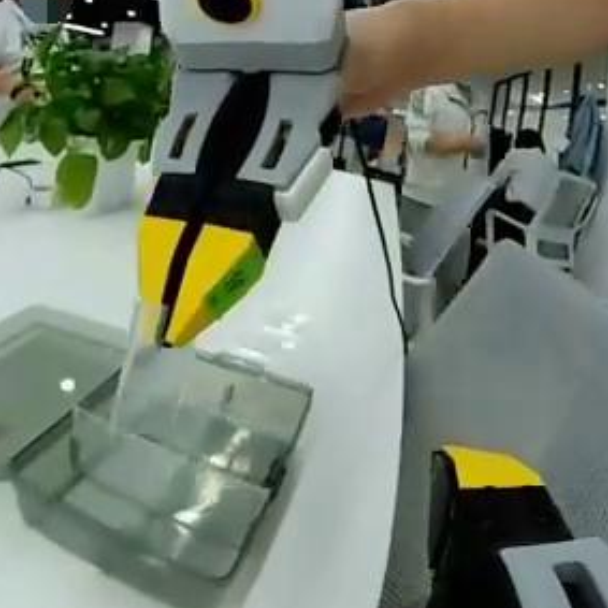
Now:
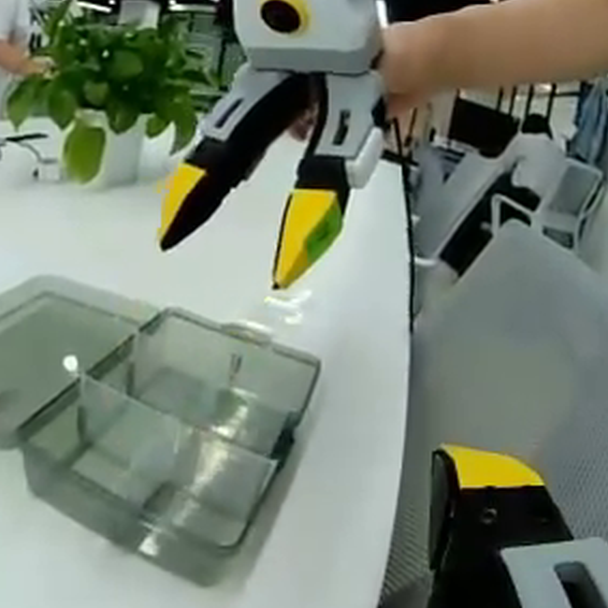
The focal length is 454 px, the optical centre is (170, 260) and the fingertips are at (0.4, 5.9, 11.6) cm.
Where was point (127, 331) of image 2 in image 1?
[119, 363]
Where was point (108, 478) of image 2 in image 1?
[101, 509]
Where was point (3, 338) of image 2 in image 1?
out of view
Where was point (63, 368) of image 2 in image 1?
[61, 392]
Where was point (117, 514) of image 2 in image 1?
[110, 545]
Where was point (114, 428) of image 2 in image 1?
[107, 460]
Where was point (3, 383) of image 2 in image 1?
out of view
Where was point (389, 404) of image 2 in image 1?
[384, 432]
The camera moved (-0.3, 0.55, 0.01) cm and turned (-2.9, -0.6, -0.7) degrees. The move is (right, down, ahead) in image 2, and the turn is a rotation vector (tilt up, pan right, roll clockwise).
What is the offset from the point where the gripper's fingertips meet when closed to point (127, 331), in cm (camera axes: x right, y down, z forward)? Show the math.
Same point in image 1: (119, 363)
Lens distortion: small
Without the rotation = (119, 363) rotated by (2.9, 0.6, 0.7) degrees = (123, 338)
Parallax in y = 338 - 331 = 7 px, too small to triangulate
Depth by eye: about 32.4 cm
Right of the camera = (x - centre x) * depth / focal length = (127 - 170) * 32.4 / 454 = -3.1 cm
Down from the camera = (y - centre y) * depth / focal length = (331 - 260) * 32.4 / 454 = 5.1 cm
From the fingertips = (right, down, depth) - fingertips = (-3.1, 5.1, 32.4) - (0.4, 5.9, 11.6) = (-3.5, -0.8, 20.8) cm
Would closing now pinch that exact spot? no
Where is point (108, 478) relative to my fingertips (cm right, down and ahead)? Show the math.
Same point in image 1: (101, 509)
Lens distortion: too large to triangulate
Depth by eye: about 22.9 cm
Right of the camera: about -3.4 cm
Down from the camera: about 12.1 cm
From the fingertips = (right, down, depth) - fingertips = (-3.4, 12.1, 22.9) - (0.4, 5.9, 11.6) = (-3.8, 6.2, 11.3) cm
Would closing now pinch that exact spot? no
